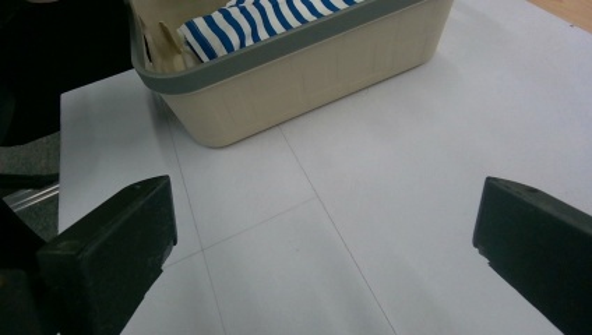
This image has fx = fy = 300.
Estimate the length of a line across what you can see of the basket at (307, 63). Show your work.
Physical span ≈ 21.4 cm
Edges: (138, 73), (400, 73)
Span in pixels = 400 − 138 = 262 px
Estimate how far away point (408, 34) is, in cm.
24.2
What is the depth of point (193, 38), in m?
0.28
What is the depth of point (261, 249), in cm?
21.0
